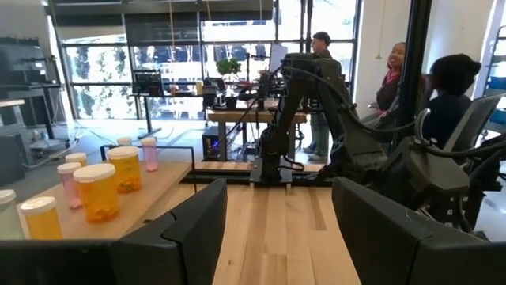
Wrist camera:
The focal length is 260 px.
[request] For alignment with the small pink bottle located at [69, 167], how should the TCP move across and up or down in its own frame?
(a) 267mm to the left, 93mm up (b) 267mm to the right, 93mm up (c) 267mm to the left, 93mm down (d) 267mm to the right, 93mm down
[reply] c
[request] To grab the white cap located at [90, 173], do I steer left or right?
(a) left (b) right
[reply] a
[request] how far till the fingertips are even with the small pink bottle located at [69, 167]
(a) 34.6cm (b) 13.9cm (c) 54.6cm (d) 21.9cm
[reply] d
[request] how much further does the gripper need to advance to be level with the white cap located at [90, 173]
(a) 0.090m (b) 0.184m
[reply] b
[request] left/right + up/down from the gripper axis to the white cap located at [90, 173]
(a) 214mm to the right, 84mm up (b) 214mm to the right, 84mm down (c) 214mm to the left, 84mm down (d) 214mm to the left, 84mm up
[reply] c
